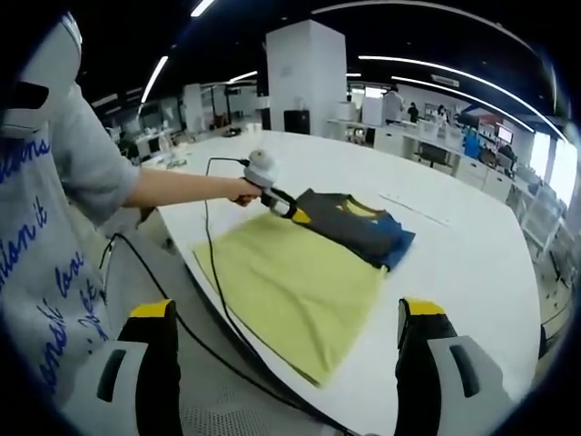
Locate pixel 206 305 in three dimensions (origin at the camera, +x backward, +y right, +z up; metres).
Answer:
(-0.316, -0.153, -0.166)

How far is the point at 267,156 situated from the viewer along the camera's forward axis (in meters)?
0.368

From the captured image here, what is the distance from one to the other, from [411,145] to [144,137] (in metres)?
6.302

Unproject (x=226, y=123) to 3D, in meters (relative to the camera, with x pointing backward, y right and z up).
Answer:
(-5.261, -1.886, 2.968)

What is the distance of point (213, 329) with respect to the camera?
28.0cm

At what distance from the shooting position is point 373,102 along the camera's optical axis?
1.987 m

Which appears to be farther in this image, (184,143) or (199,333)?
(184,143)

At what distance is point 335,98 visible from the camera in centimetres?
274.0

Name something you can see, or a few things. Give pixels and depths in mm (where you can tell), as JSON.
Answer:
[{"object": "black cable", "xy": [214, 270]}, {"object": "template", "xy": [300, 272], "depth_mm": 346}, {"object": "garment", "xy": [354, 222], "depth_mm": 458}]

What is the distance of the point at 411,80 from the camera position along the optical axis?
3999mm

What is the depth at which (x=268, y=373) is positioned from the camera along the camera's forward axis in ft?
0.705

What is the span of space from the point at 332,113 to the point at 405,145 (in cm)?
137.5

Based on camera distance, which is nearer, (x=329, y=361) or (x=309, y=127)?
(x=329, y=361)

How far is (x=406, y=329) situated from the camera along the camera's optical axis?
0.072 meters

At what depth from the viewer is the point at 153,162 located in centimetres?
117.0

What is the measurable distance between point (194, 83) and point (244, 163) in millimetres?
6366

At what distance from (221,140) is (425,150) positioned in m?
2.995

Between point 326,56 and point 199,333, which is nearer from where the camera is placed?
point 199,333
